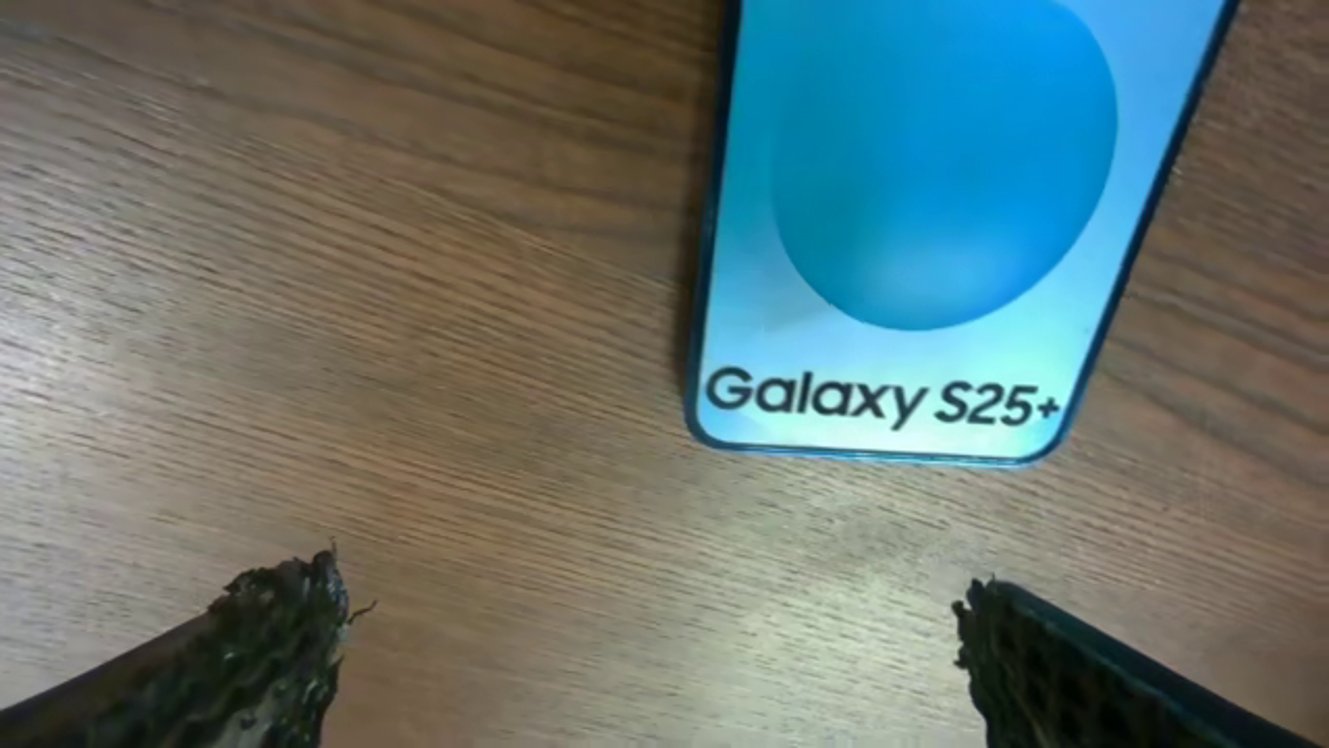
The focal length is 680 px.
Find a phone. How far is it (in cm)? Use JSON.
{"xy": [935, 208], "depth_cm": 11.3}
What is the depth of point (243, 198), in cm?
11.5
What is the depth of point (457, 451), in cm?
13.8
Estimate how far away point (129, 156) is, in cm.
11.1
